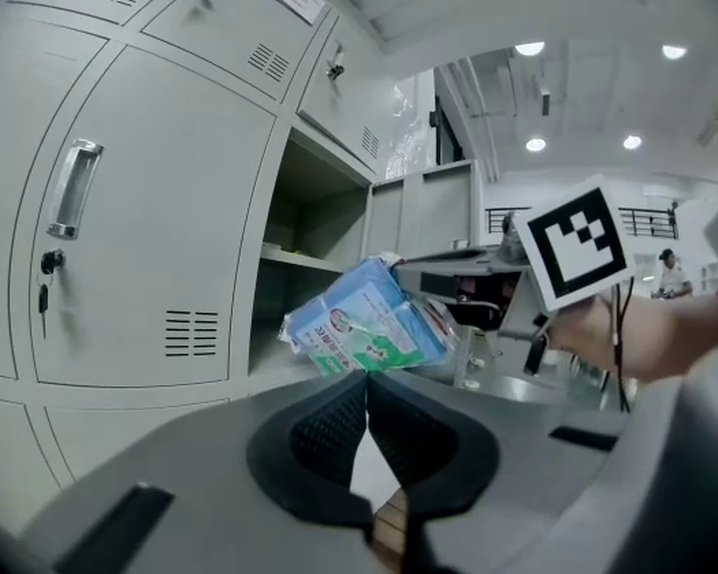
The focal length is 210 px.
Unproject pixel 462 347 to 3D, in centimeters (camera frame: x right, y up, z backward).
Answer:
(17.2, -10.4, -31.8)

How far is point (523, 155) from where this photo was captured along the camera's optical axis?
13.652 feet

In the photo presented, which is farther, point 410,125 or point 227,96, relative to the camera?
point 410,125

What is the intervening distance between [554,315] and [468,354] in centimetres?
24.4

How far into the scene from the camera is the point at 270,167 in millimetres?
278

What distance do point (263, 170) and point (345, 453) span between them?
1.137ft

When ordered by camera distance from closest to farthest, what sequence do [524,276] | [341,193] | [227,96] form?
[524,276]
[227,96]
[341,193]

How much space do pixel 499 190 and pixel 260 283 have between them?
694.7 centimetres

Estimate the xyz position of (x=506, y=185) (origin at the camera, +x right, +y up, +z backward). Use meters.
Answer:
(4.438, 2.999, -4.911)

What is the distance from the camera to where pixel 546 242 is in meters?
0.093

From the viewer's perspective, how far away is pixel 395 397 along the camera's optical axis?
8.5 cm

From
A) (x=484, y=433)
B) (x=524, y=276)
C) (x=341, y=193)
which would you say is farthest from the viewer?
(x=341, y=193)

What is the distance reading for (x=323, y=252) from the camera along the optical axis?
651 mm

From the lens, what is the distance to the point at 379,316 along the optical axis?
8.44 inches

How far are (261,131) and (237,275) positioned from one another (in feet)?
0.738

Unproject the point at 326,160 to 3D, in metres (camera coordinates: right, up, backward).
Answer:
(-0.071, 0.263, -0.383)

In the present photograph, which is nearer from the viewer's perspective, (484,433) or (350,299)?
(484,433)

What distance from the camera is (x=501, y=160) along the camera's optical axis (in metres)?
4.552

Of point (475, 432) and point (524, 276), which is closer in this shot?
point (475, 432)

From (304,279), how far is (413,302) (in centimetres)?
56.5

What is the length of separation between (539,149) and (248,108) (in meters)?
7.029

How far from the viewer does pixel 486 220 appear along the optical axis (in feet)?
17.517

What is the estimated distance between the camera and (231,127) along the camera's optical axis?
0.219 m
